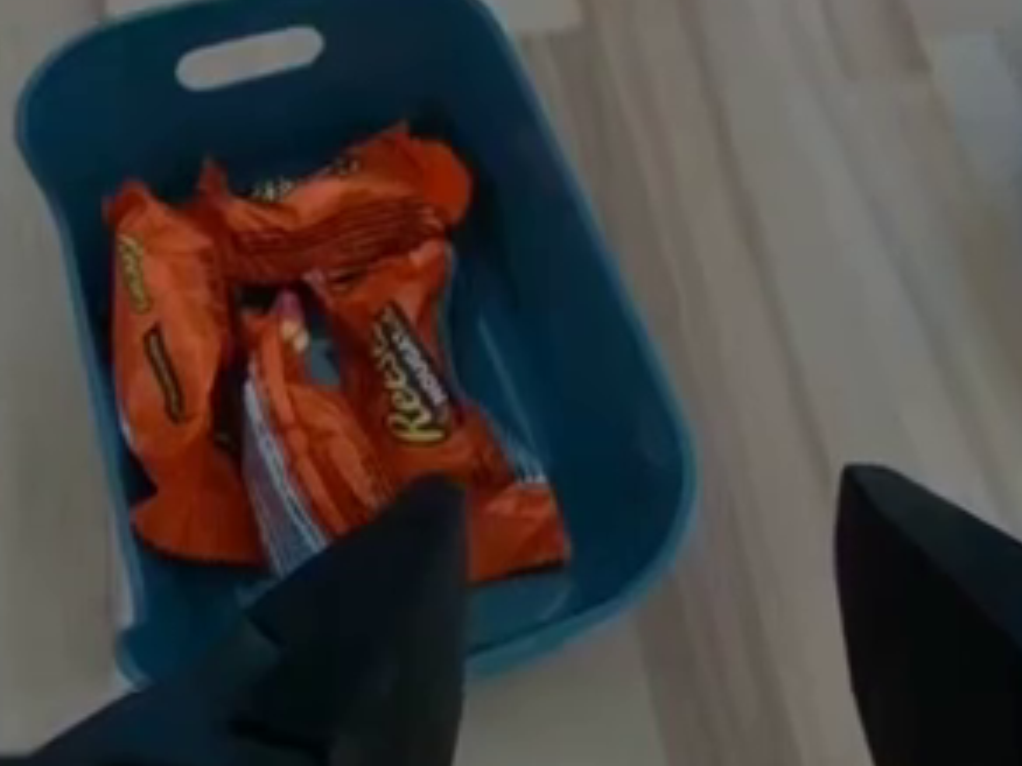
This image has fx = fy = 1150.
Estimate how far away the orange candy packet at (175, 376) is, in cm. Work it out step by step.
Real span ≈ 7.6 cm
Edges: (148, 191), (202, 562)
Span in pixels = √((202 − 148)² + (562 − 191)²) = 375 px
Depth = focal length × real span / span in pixels = 1150 × 7.6 / 375 = 23.3 cm
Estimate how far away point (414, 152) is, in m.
0.273
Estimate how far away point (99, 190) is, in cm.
25.6
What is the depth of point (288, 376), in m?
0.233
